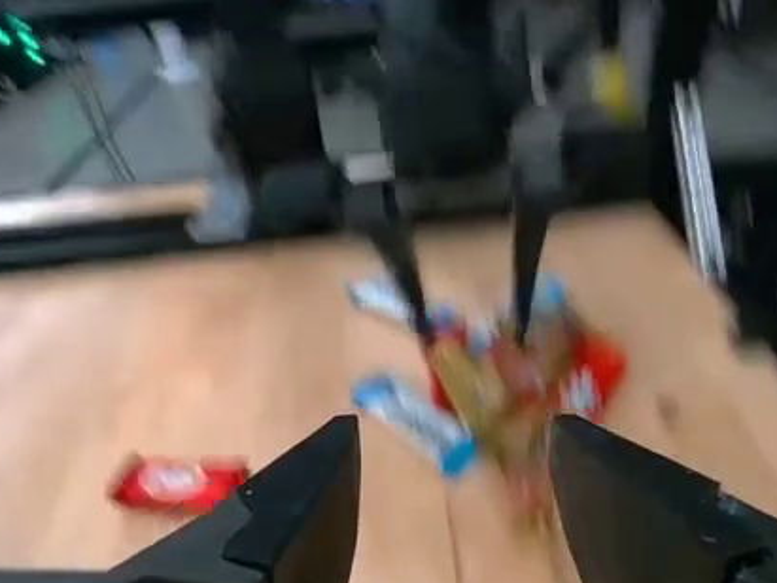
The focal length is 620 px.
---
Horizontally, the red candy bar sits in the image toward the left.
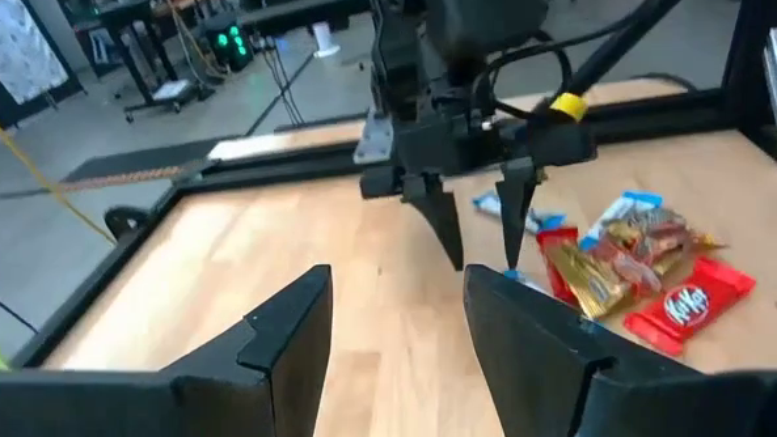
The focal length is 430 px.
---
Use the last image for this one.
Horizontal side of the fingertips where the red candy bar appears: right
